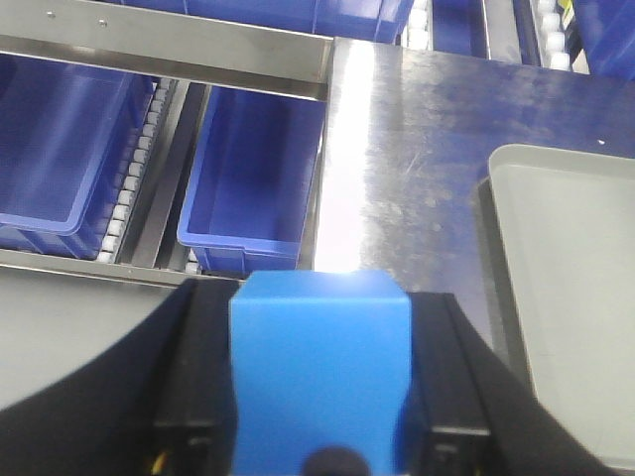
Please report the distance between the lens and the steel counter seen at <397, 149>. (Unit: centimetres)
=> 41.9 centimetres
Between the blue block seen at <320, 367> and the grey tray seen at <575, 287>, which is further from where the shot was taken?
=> the grey tray
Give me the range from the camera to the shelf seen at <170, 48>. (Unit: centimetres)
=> 55.0 centimetres
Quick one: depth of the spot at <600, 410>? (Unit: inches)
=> 11.7 inches
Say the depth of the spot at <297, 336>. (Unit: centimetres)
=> 8.7 centimetres
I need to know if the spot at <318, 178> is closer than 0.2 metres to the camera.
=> no
